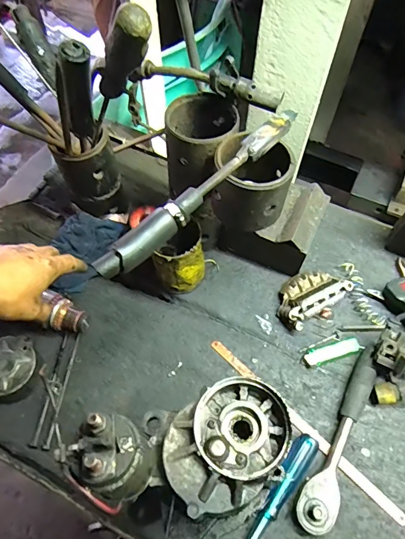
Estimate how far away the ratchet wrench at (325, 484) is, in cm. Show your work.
Edges: (371, 346), (308, 533)
True span across the view ≈ 24.6 cm
Apparent span = sqrt((371 - 308)^2 + (533 - 346)^2) = 197 px
Focal length ≈ 390 px
Depth = focal length * true span / apparent span = 390 * 24.6 / 197 = 48.7 cm
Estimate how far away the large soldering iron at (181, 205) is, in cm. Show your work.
Edges: (102, 276), (293, 112)
True span across the view ≈ 25.7 cm
Apparent span = sqrt((293 - 102)^2 + (276 - 112)^2) = 252 px
Depth = focal length * true span / apparent span = 390 * 25.7 / 252 = 39.8 cm
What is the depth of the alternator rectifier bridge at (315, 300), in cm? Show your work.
Edges: (287, 328), (349, 280)
True span across the view ≈ 11.6 cm
Apparent span = sqrt((349 - 287)^2 + (328 - 280)^2) = 78 px
Depth = focal length * true span / apparent span = 390 * 11.6 / 78 = 58.0 cm
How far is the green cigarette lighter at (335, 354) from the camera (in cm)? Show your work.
Edges: (303, 362), (359, 343)
True span across the view ≈ 8.2 cm
Apparent span = sqrt((359 - 303)^2 + (362 - 343)^2) = 59 px
Depth = focal length * true span / apparent span = 390 * 8.2 / 59 = 54.2 cm
